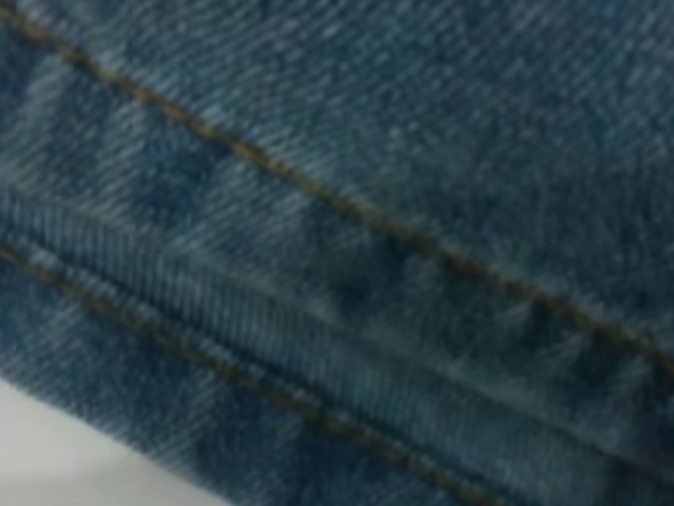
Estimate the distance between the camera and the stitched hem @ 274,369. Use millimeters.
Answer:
119 mm
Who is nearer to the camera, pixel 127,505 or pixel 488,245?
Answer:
pixel 488,245
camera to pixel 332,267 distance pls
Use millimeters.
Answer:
113 mm
